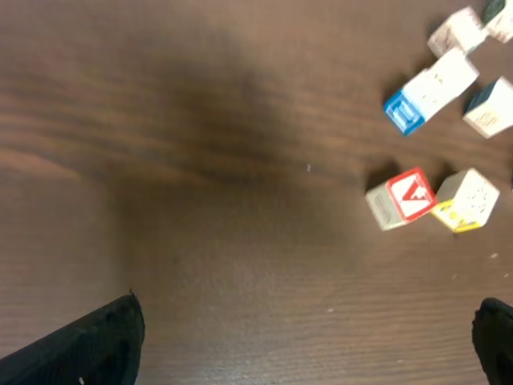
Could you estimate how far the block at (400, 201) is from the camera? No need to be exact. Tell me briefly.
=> 22 centimeters.
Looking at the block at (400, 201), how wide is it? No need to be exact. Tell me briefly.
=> Maybe 4 centimeters.
